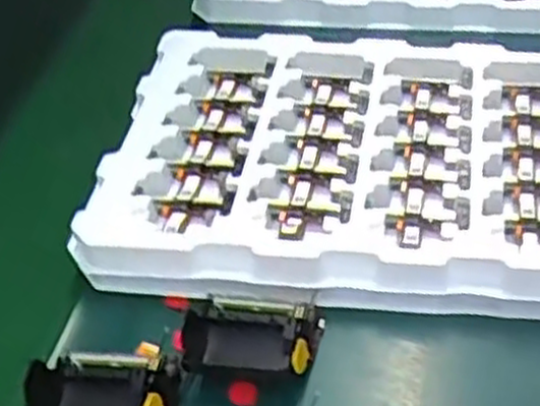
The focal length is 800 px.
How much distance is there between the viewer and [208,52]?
659 mm

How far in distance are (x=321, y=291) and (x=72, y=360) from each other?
14.9cm

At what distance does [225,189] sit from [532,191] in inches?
8.16

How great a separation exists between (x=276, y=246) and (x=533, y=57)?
25.7cm

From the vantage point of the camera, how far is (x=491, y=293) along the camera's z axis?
471 millimetres

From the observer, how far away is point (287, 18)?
0.752 metres

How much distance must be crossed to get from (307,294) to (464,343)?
0.102m

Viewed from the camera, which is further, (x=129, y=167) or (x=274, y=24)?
(x=274, y=24)

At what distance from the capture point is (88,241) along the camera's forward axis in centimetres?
51.9

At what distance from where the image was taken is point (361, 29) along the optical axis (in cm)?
73.6

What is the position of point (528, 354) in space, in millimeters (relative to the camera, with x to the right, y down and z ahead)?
(157, 92, 464)

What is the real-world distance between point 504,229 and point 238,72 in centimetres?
25.7

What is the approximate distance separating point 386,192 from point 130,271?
171 millimetres

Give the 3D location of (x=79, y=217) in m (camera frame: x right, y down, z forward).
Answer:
(-0.118, 0.011, 0.535)

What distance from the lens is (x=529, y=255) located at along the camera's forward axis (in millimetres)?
474

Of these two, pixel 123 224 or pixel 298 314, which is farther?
pixel 123 224

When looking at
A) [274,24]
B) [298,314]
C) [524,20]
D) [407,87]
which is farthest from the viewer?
[274,24]

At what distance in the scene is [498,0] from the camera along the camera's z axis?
0.705 meters

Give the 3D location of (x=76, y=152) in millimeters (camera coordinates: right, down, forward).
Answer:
(-134, -34, 604)

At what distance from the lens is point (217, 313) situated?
1.605ft

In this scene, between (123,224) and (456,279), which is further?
(123,224)

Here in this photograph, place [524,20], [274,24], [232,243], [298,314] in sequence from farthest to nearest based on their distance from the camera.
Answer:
1. [274,24]
2. [524,20]
3. [232,243]
4. [298,314]

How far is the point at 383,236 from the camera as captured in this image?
0.501 m
